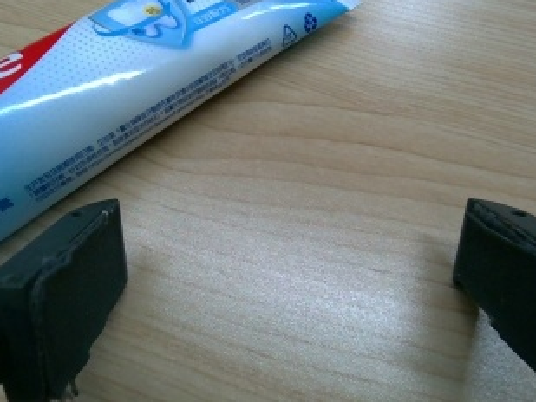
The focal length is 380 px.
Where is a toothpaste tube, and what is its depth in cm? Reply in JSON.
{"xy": [9, 137], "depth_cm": 8.9}
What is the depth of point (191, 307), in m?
0.099
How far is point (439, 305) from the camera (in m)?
0.099
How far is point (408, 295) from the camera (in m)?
0.100
